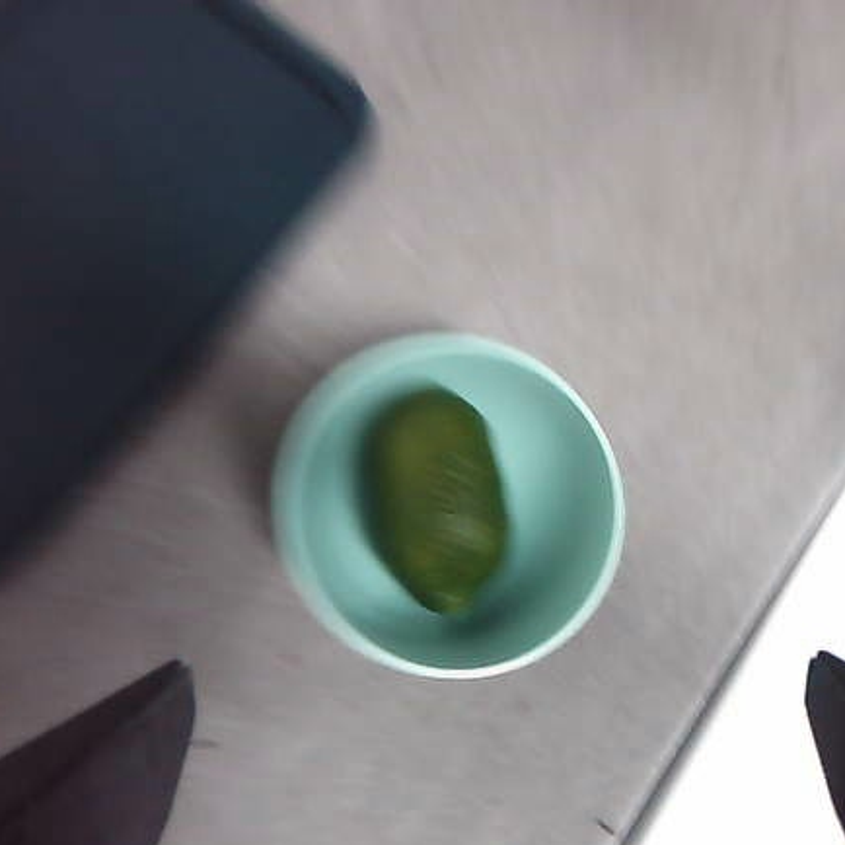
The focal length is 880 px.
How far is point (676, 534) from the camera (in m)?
0.38
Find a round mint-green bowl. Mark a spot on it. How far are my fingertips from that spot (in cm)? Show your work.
Where the fingertips would meet: pixel (510, 680), depth ≈ 12.3 cm
Round mint-green bowl: pixel (555, 458), depth ≈ 34.7 cm
Forward = object depth - fingertip depth = 34.7 - 12.3 = 22.4 cm
Right of the fingertips ≈ 2.0 cm
Down from the fingertips ≈ -3.3 cm
Straight-line distance = sqrt(forward^2 + right^2 + down^2) = sqrt(22.4^2 + 2.0^2 + (-3.3)^2) = 22.7 cm
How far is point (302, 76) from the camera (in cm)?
39.0
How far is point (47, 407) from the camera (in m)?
0.35
